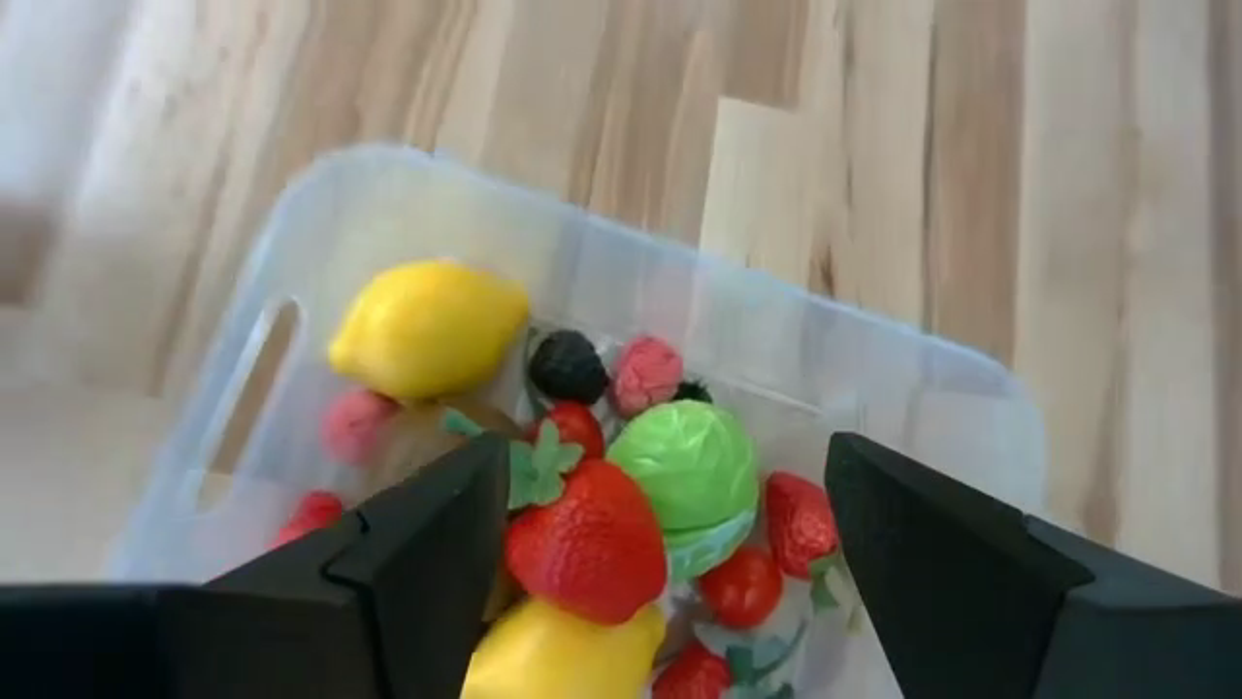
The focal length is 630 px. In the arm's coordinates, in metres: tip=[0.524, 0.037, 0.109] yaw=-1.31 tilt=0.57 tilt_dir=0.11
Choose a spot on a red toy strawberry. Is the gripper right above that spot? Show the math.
Red toy strawberry: pixel (804, 540)
Going straight down, the gripper lands at: (640, 475)
Offset right in the image ≈ 0.053 m
Offset up in the image ≈ -0.018 m
Image right, in the arm's axes = (cos(yaw), sin(yaw)) = (cos(-1.31), sin(-1.31)) = (0.258, -0.966)
Image up, in the arm's axes = (-sin(yaw), cos(yaw)) = (0.966, 0.258)
Move = offset right · image right + offset up · image up = 0.053 · (0.258, -0.966) + (-0.018) · (0.966, 0.258) = (-0.004, -0.056) m
New position = tip + move = (0.524, 0.037) + (-0.004, -0.056) = (0.520, -0.019) m
Length of the move = √((-0.004)² + (-0.056)²) = 0.056 m
Lined up (within 0.02 m)? 0.056 ≥ 0.02, so no
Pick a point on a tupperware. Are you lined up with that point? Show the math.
Tupperware: pixel (812, 367)
Going straight down, the gripper lands at: (640, 475)
Offset right in the image ≈ 0.069 m
Offset up in the image ≈ 0.041 m
Image right, in the arm's axes = (cos(yaw), sin(yaw)) = (cos(-1.31), sin(-1.31)) = (0.258, -0.966)
Image up, in the arm's axes = (-sin(yaw), cos(yaw)) = (0.966, 0.258)
Move = offset right · image right + offset up · image up = 0.069 · (0.258, -0.966) + 0.041 · (0.966, 0.258) = (0.057, -0.056) m
New position = tip + move = (0.524, 0.037) + (0.057, -0.056) = (0.581, -0.019) m
Length of the move = √(0.057² + (-0.056)²) = 0.080 m
Lined up (within 0.02 m)? 0.080 ≥ 0.02, so no
